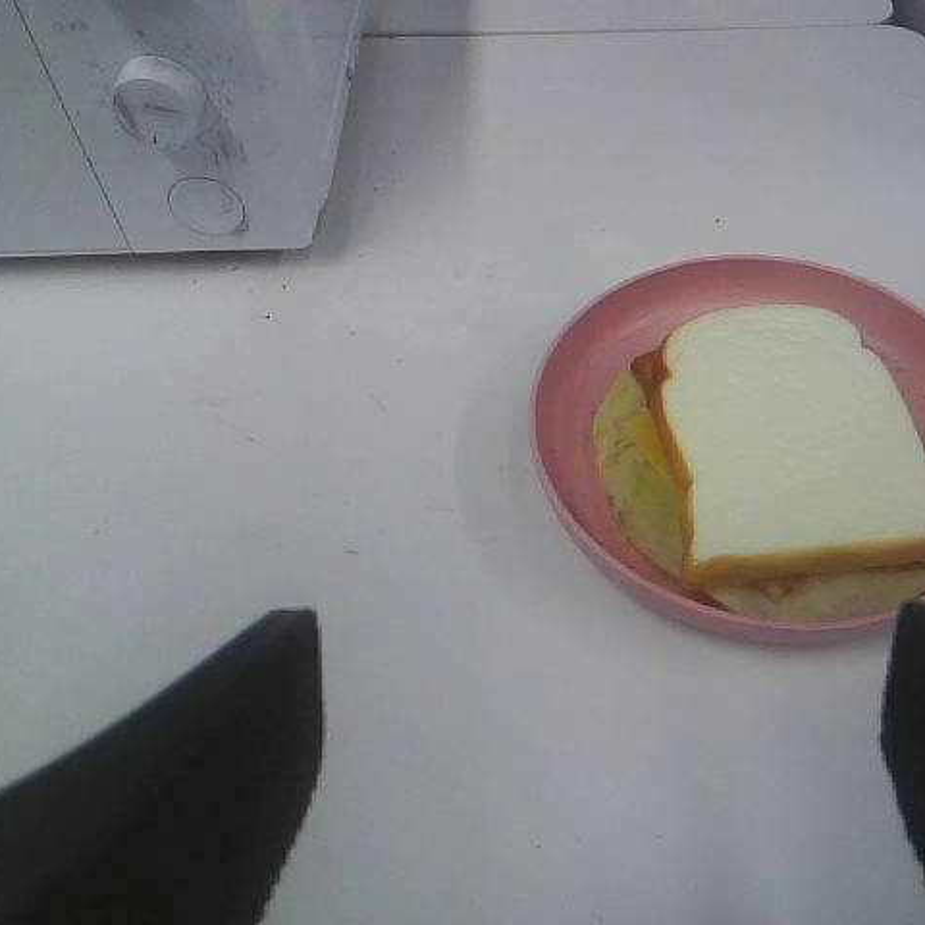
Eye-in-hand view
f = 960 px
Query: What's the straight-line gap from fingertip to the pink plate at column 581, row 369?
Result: roughly 33.8 cm
